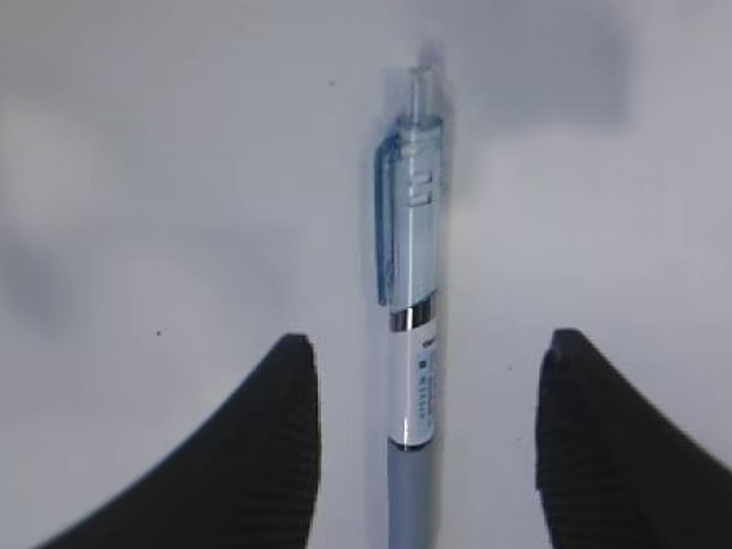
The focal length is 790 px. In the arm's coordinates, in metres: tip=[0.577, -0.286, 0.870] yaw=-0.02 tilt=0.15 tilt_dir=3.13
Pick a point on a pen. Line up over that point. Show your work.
Pen: pixel (406, 164)
Where the gripper would land: (463, 172)
Gap right in the picture ≈ -0.013 m
Gap up in the picture ≈ 0.005 m
Picture right, in the arm's axes = (cos(yaw), sin(yaw)) = (cos(-0.02), sin(-0.02)) = (1.000, -0.020)
Picture up, in the arm's axes = (-sin(yaw), cos(yaw)) = (0.020, 1.000)
Move = gap right × picture right + gap up × picture up = -0.013 × (1.000, -0.020) + 0.005 × (0.020, 1.000) = (-0.013, 0.005) m
Target = tip + move = (0.577, -0.286) + (-0.013, 0.005) = (0.564, -0.281) m
Distance to move = √((-0.013)² + 0.005²) = 0.014 m
Lined up already (within 0.02 m)? 0.014 < 0.02, so yes
